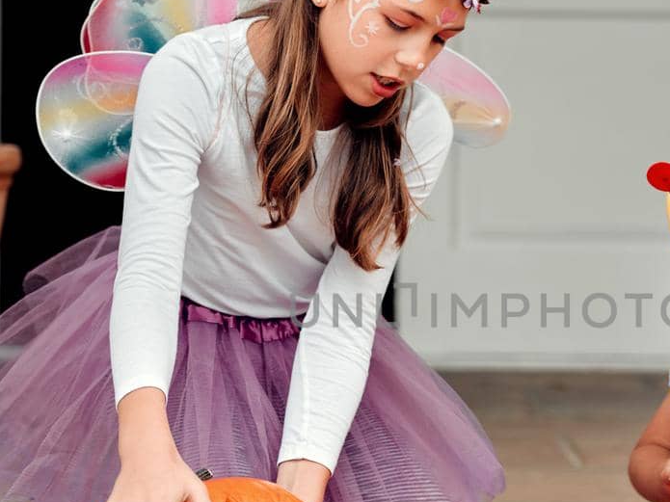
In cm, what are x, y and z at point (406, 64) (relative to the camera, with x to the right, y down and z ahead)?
(10, -27, 258)

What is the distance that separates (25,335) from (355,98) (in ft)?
2.94

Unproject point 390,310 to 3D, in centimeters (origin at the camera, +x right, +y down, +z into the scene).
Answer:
(19, 20, 603)

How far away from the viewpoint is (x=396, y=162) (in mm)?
2826

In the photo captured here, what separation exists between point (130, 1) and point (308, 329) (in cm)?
69

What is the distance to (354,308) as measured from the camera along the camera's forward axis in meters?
2.84

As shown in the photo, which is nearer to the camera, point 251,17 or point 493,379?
point 251,17

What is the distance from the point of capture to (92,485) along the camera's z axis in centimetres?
285

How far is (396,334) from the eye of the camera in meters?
3.16

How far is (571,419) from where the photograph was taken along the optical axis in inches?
185

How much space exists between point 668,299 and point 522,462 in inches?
59.8

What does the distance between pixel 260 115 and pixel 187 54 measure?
0.50ft

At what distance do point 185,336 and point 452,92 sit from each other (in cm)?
67

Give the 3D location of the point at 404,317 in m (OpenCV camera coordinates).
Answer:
(0.23, 0.22, 5.72)

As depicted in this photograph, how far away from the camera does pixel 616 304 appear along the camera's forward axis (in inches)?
217

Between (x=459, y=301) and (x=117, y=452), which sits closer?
(x=117, y=452)

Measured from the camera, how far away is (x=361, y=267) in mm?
2824

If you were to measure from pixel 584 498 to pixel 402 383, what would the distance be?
2.69 ft

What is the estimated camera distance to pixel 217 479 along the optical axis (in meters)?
2.56

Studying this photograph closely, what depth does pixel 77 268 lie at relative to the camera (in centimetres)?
319

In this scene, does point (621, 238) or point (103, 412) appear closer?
point (103, 412)
